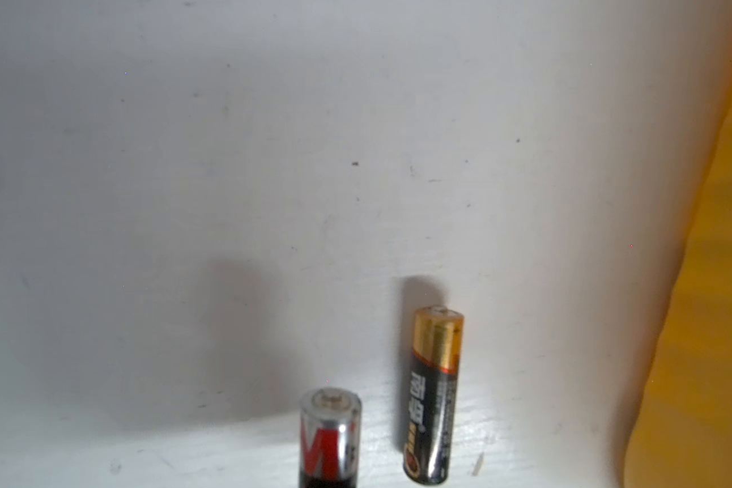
which one is more distant the black-and-gold battery at <433, 394> or the black-and-red battery at <328, 460>
A) the black-and-gold battery B) the black-and-red battery
=> A
What length does the black-and-gold battery at <433, 394> have?
A) 4.9 cm B) 19.4 cm C) 38.4 cm D) 9.8 cm
=> A
I'd like to know the distance between the black-and-red battery at <328, 460> and the black-and-gold battery at <433, 394>.
A) 0.9 cm B) 4.1 cm C) 2.0 cm
=> B
How wide does the hand have to open to take the black-and-gold battery at <433, 394>? Report lengths in centimeters.
=> 1.3 cm.
